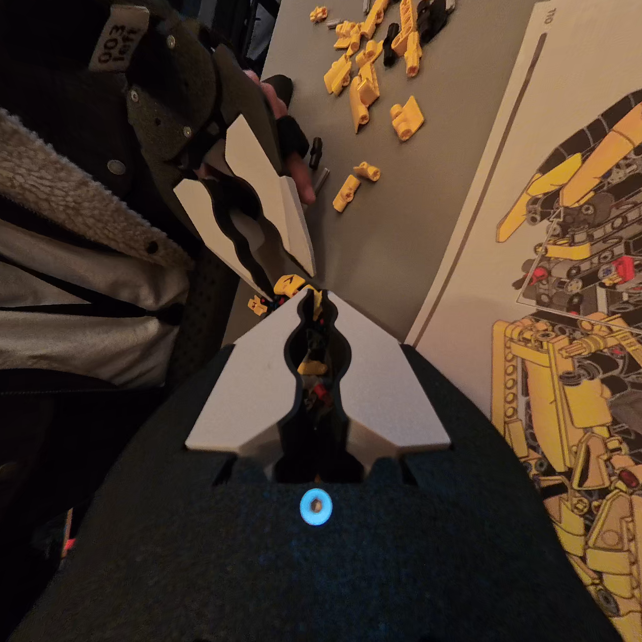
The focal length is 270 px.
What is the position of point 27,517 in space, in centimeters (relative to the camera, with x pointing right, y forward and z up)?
(-28.0, 25.7, -18.7)

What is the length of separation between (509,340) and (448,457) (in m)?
0.067

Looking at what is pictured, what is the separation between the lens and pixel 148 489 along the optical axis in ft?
0.183

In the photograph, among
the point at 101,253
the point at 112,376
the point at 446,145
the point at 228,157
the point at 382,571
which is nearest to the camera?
the point at 382,571

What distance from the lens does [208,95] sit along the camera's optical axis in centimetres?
15.4

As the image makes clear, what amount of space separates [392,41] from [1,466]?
0.444m

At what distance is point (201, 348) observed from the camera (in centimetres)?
33.8

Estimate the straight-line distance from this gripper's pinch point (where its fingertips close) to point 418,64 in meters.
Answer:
0.153

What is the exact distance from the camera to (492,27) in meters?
0.136

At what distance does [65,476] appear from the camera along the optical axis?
0.287m

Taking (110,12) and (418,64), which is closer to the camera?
(110,12)

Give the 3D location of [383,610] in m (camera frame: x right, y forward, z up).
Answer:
(0.009, 0.038, -0.041)

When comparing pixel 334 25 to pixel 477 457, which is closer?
pixel 477 457

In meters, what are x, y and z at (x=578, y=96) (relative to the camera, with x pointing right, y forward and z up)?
(0.098, 0.102, 0.085)

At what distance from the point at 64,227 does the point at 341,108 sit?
29.2cm

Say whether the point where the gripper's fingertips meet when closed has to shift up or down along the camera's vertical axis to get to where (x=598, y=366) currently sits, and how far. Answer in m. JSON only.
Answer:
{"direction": "down", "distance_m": 0.030}

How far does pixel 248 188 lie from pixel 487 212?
0.190 m

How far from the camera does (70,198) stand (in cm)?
26.2

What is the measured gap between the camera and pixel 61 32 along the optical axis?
0.371ft

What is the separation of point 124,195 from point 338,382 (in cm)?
35.1

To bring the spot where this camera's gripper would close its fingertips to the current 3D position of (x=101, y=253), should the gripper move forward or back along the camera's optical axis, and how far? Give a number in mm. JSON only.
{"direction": "forward", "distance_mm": 158}

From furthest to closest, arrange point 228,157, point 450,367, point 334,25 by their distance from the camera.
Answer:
point 334,25
point 228,157
point 450,367

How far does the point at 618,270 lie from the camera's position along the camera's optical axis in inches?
3.45

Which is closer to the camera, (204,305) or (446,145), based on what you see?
(446,145)

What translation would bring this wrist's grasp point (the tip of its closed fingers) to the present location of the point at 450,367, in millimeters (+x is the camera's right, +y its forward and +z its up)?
(57, -35, -36)

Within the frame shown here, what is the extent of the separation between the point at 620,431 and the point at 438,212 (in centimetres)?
11.3

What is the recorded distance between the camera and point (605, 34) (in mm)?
99
